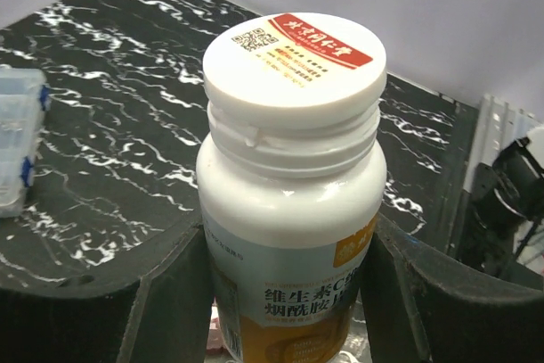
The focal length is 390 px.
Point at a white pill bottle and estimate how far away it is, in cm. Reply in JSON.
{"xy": [290, 170], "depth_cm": 7.8}
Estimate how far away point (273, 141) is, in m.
0.074
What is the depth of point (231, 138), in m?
0.078
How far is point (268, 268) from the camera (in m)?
0.092
